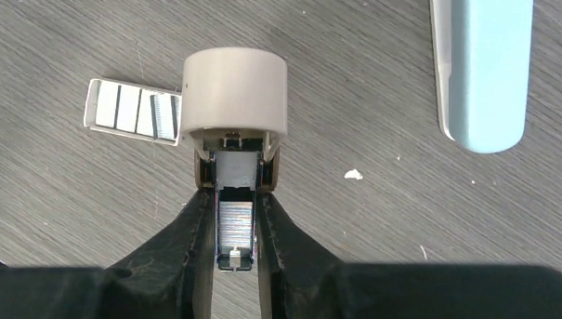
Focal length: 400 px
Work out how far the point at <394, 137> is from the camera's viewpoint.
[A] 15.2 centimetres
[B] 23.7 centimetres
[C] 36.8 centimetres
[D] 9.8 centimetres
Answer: B
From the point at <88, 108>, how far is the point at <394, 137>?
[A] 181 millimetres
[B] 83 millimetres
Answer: A
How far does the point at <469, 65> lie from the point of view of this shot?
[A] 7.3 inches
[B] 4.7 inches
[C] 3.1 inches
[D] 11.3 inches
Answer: A
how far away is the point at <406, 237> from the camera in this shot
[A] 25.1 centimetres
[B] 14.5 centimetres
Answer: A
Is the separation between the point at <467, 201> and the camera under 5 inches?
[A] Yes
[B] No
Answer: B
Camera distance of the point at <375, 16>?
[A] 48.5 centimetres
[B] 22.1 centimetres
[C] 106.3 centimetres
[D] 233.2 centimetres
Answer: B
